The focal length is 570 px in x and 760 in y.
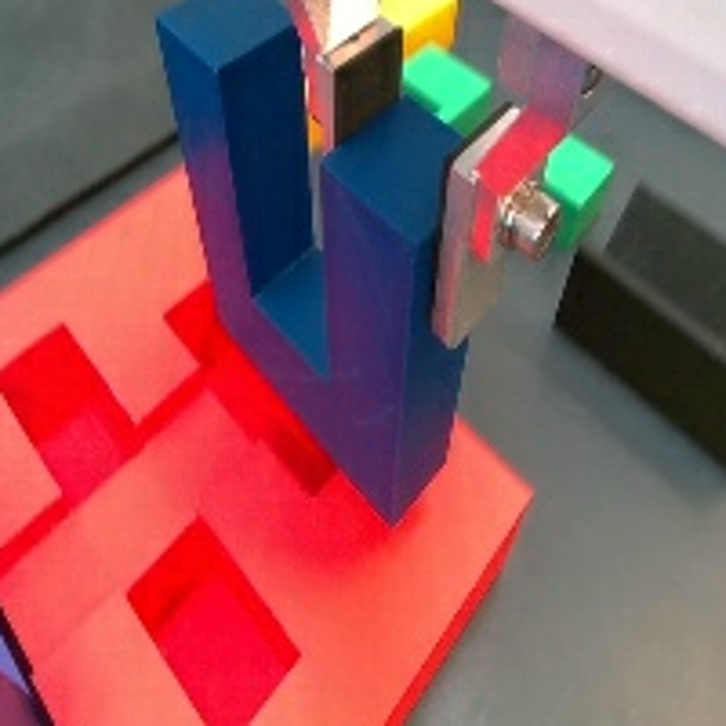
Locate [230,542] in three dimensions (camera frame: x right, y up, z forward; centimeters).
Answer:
(-5.0, -5.1, 21.6)

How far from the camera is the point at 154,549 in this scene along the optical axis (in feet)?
0.732

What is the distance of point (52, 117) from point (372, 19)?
31.4 cm

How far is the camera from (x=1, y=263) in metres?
0.357

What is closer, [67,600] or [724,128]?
[724,128]

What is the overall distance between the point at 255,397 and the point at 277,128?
0.124m

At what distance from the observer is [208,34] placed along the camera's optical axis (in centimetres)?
16.4

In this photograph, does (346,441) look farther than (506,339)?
No

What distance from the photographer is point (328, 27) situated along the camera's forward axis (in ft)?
0.427

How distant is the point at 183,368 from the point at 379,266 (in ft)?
0.479

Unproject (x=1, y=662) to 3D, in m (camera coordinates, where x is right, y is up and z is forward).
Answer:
(-0.129, -0.080, 0.201)

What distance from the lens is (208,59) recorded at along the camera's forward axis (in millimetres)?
158

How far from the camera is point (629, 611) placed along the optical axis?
0.260 metres

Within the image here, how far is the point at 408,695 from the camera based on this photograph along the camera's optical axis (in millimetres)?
205

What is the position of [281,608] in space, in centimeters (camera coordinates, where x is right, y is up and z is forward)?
(-2.9, -6.6, 20.5)

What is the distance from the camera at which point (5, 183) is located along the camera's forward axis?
0.356 meters

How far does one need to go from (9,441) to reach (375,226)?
0.615ft

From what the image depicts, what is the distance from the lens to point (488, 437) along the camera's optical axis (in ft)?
0.999

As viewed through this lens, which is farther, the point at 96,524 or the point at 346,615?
the point at 96,524

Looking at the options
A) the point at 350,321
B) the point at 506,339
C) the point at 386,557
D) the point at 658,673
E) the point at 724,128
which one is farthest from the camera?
the point at 506,339

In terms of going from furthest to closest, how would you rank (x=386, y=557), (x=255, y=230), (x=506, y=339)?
(x=506, y=339)
(x=386, y=557)
(x=255, y=230)

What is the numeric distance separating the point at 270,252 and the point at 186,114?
4.4cm

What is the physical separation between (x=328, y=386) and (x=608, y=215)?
28.9 cm
